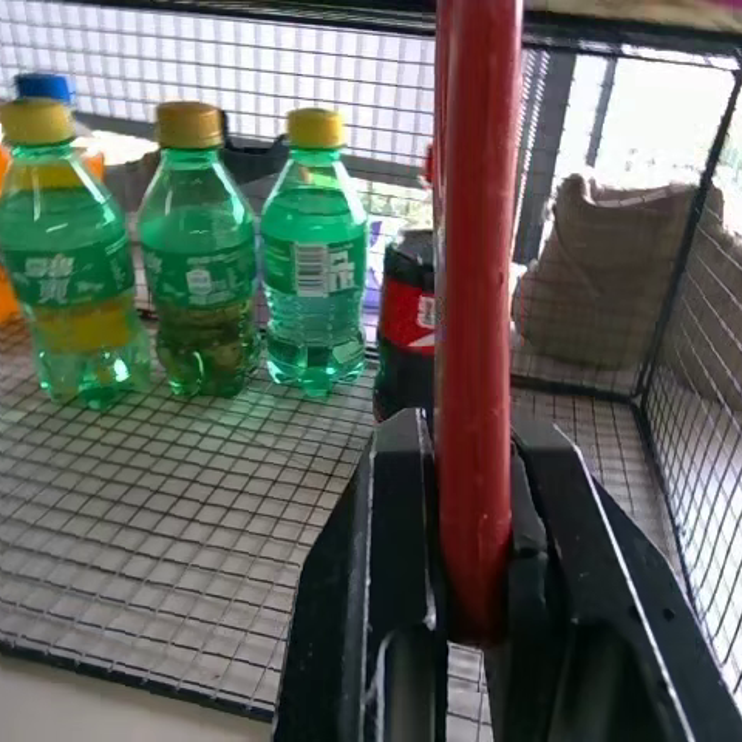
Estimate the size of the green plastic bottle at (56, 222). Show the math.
Actual size ≈ 15.3 cm
Endpoints: (18, 101), (114, 400)
Size in the image = √((114 - 18)² + (400 - 101)²) = 314 px
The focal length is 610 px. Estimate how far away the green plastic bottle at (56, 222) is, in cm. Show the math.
Distance from the camera = focal length × actual size / size in the image = 610 × 15.3 / 314 = 29.7 cm
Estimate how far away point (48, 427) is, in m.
0.322
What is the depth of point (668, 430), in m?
0.361
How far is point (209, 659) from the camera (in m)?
0.215
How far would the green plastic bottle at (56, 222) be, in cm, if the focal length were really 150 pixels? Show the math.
Distance from the camera = focal length × actual size / size in the image = 150 × 15.3 / 314 = 7.3 cm
